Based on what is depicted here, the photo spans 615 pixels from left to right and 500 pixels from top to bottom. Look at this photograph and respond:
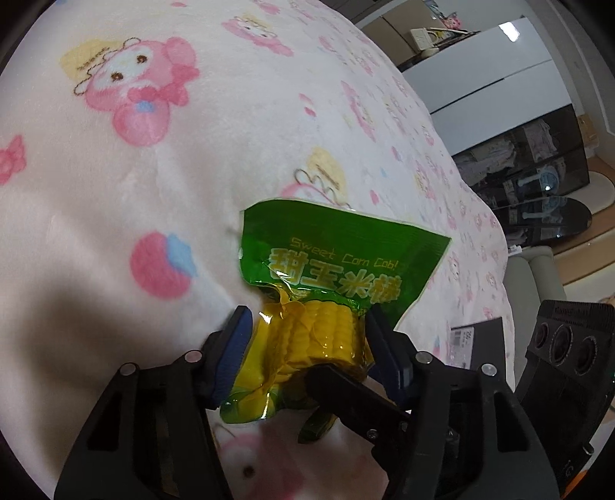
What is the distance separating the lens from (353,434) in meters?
0.13

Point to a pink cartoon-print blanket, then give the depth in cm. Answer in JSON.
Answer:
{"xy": [115, 200], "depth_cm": 6.8}

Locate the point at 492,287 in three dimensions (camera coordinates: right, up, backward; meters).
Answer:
(0.744, -0.146, -0.721)

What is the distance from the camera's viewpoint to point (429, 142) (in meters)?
0.64

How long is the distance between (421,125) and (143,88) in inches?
31.41

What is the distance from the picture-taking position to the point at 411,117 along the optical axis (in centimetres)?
59.5

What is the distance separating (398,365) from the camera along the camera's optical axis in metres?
0.07

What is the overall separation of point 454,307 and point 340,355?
0.36 m

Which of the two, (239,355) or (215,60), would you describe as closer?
(239,355)

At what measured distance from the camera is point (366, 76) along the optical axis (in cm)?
40.6

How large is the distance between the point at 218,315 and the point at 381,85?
25.23 inches

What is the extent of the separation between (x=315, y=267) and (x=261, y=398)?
6.8 centimetres

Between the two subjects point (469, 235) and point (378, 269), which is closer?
point (378, 269)

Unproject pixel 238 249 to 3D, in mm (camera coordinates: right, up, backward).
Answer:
(-33, 1, -111)

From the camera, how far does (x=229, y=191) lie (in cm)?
11.0

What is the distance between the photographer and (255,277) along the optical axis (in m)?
0.11

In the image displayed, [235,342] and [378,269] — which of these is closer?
[235,342]

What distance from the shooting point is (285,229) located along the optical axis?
0.11 meters
